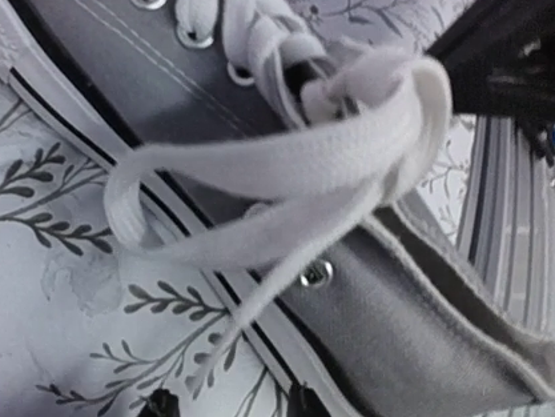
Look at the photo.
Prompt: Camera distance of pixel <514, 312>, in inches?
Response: approx. 10.1 in

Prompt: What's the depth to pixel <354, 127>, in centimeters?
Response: approx. 7.1 cm

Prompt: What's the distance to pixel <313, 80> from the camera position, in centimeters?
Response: approx. 9.6 cm

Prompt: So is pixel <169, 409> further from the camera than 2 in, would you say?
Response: yes

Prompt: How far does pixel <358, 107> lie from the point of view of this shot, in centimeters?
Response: approx. 8.2 cm

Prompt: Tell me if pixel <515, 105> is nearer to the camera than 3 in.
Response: no

